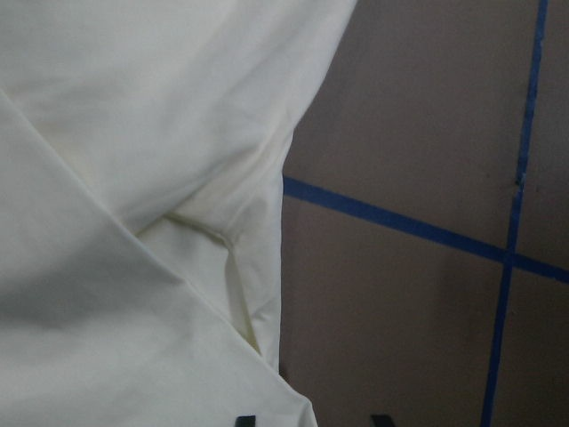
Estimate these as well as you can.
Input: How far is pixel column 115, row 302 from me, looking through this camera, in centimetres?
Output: Roughly 18.5 centimetres.
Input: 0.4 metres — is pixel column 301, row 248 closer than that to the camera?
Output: Yes
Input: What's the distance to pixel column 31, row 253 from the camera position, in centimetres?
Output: The camera is 16.7 centimetres from pixel column 31, row 253.
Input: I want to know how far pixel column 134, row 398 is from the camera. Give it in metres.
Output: Depth: 0.187 metres.
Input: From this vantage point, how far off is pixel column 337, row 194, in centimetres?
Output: Close to 24.1 centimetres.
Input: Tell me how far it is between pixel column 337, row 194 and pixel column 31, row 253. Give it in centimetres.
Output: ~15.5 centimetres
